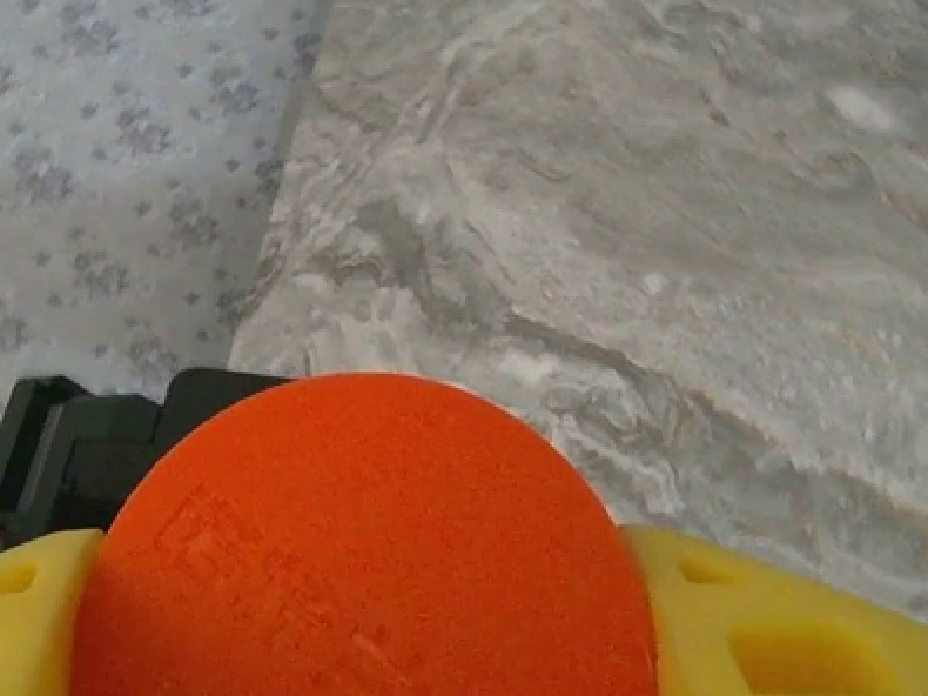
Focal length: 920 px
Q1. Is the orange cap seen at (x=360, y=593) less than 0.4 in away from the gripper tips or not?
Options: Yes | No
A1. No

